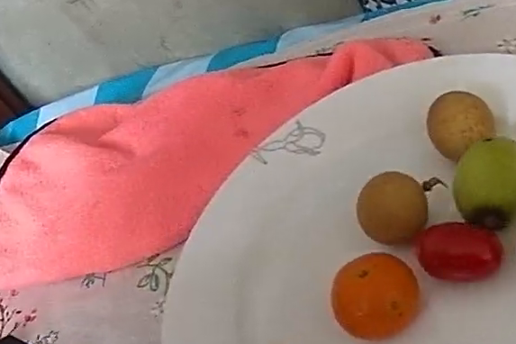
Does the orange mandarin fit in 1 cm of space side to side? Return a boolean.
false

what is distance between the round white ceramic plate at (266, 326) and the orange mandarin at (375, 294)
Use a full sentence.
The 3D distance between the round white ceramic plate and the orange mandarin comes to 5.9 cm.

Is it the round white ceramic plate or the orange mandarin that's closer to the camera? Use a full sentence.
Checking the round white ceramic plate against the orange mandarin, the one with less depth is the orange mandarin.

